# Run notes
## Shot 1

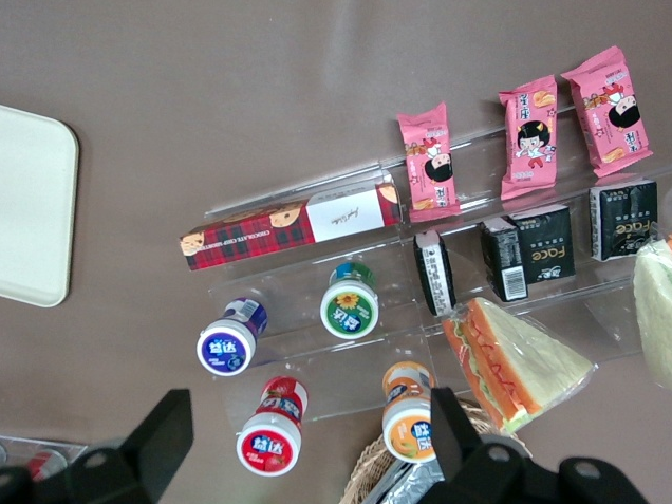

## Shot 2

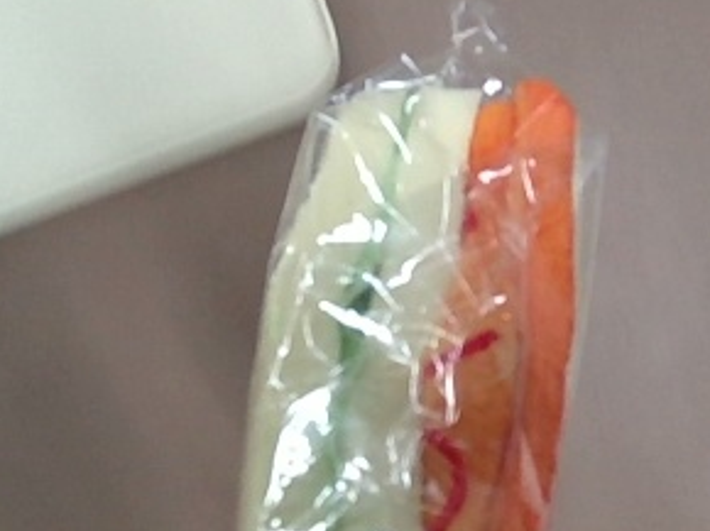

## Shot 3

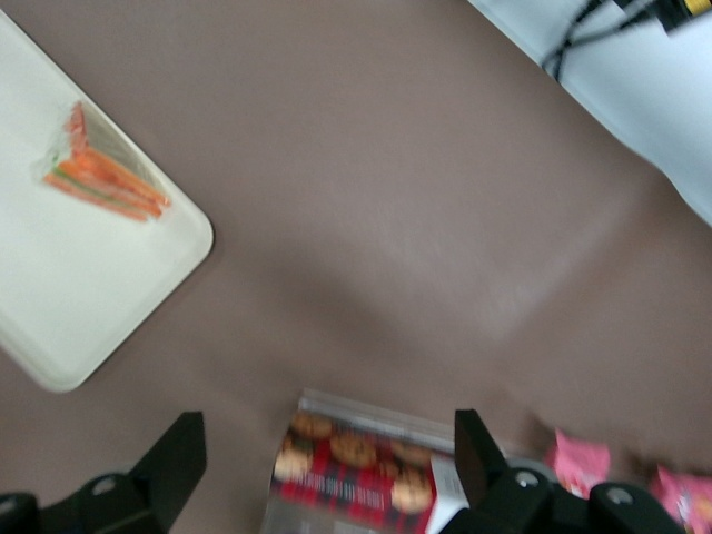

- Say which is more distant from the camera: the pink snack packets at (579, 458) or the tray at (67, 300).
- the tray
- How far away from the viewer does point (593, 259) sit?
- 47.4 centimetres
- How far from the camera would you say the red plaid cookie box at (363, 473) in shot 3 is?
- 37.7 centimetres
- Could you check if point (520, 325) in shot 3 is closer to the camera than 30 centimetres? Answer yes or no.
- no
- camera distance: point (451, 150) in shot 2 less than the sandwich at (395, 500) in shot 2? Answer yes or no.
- no
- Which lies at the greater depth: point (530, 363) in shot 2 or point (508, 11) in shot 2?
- point (508, 11) in shot 2
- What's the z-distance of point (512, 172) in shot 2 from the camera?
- 16.1 centimetres
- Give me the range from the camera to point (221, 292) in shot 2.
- 51.8 centimetres
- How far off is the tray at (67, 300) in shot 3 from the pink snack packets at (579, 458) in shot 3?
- 57.5 centimetres
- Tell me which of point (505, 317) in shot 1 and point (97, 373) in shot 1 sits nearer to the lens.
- point (505, 317) in shot 1
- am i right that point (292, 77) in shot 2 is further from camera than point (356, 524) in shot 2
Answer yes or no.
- yes
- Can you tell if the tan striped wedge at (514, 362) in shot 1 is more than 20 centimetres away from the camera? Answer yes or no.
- yes
